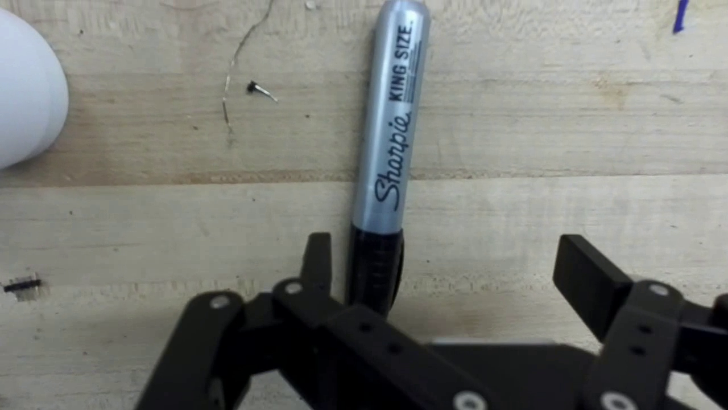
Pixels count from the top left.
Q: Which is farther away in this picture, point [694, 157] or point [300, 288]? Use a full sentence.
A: When point [694, 157] and point [300, 288] are compared by camera distance, the farther is point [694, 157].
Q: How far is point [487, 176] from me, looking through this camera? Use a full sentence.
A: From the lens, point [487, 176] is about 7.4 inches away.
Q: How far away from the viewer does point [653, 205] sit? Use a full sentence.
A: In camera coordinates, point [653, 205] has a depth of 7.7 inches.
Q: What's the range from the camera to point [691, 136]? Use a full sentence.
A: The distance from the camera to point [691, 136] comes out to 7.5 inches.
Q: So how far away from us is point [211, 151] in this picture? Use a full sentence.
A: The distance between the lens and point [211, 151] is 7.1 inches.
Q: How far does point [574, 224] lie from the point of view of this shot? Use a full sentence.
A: The picture puts point [574, 224] at a depth of 7.7 inches.
